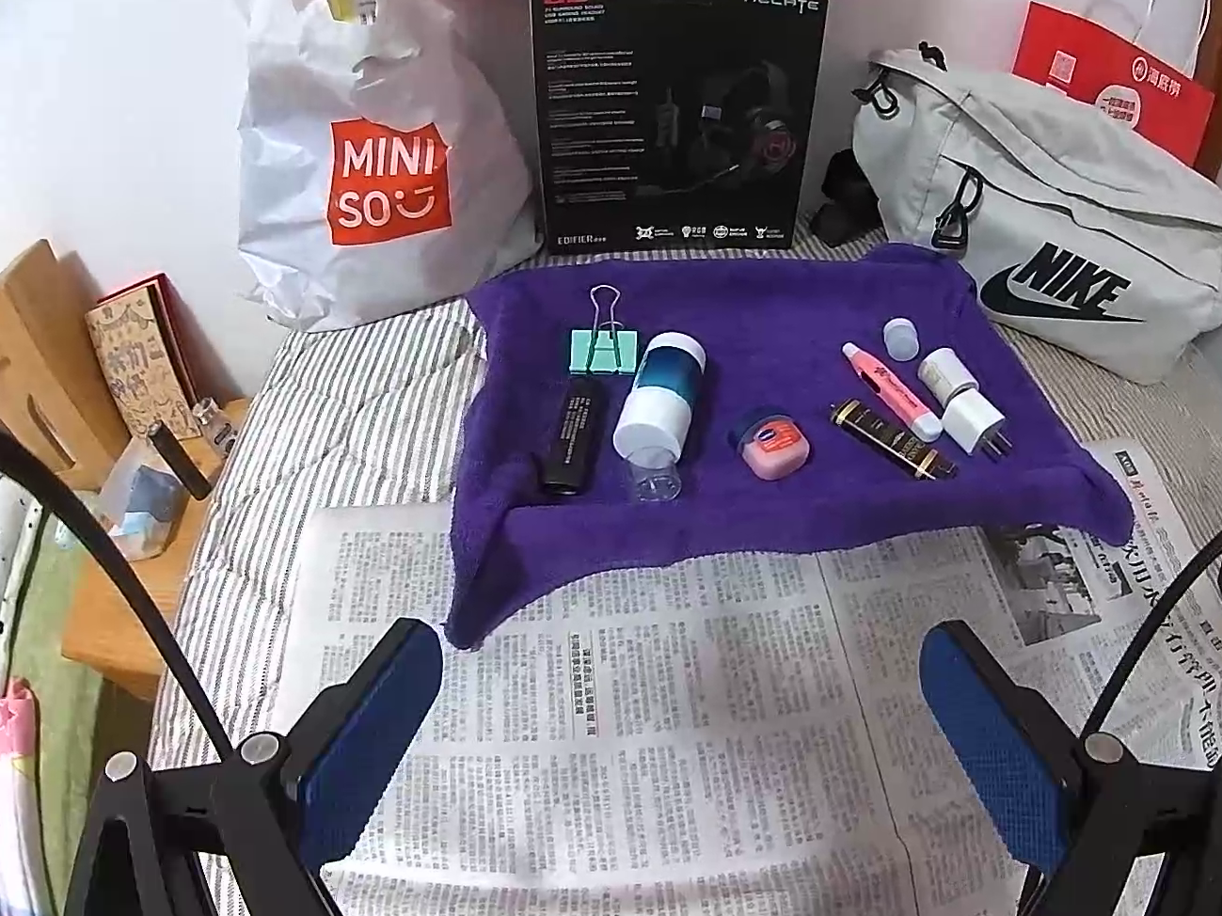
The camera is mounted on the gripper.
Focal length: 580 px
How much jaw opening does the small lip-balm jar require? 4.0 cm
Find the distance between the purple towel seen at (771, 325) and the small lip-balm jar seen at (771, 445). 12.9 cm
